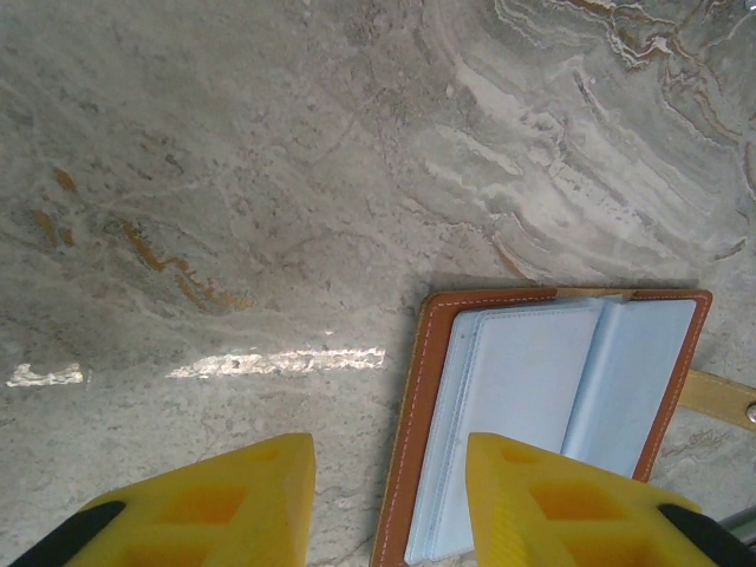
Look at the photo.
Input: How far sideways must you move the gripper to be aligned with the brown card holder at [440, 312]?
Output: 1.4 cm right
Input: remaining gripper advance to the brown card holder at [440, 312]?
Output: Roughly 4.7 cm
